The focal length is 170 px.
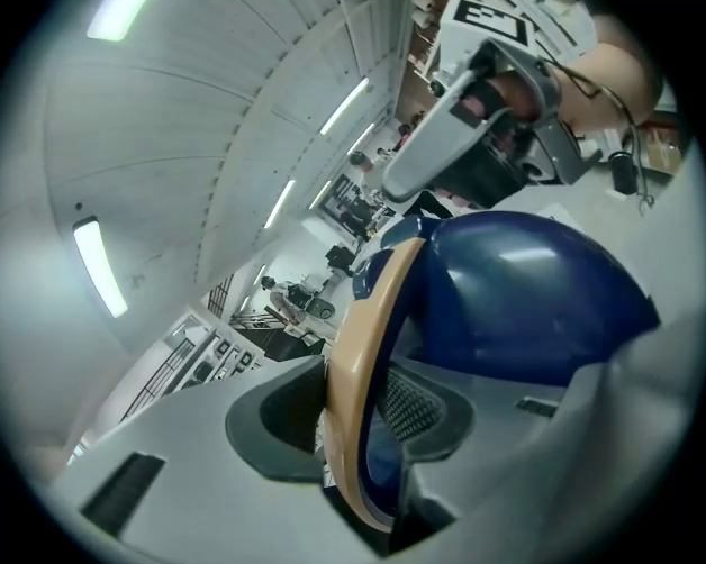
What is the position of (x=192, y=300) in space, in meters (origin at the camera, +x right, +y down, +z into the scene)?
(-3.056, 0.381, 2.500)

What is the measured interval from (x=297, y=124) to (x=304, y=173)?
5.931 feet

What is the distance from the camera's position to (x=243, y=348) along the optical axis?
257.3 centimetres

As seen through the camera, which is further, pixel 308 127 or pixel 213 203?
pixel 308 127

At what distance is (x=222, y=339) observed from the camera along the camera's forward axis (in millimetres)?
2330

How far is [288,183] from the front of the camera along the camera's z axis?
2.754 meters

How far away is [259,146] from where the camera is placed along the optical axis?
5.867 feet

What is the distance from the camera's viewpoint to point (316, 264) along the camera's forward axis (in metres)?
5.307

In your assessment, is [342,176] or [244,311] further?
[244,311]

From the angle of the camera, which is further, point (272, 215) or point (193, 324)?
point (193, 324)

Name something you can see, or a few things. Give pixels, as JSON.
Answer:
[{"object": "tan curved carrying handle", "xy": [368, 333]}]

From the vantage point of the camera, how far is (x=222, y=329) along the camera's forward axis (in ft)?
8.372

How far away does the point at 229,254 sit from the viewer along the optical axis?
11.008ft

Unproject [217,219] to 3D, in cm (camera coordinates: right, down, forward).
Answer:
(-196.8, -89.9, 197.3)

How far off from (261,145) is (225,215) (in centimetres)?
126.0

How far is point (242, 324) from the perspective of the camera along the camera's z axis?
18.648ft

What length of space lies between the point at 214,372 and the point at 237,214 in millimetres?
2684

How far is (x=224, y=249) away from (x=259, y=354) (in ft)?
7.362
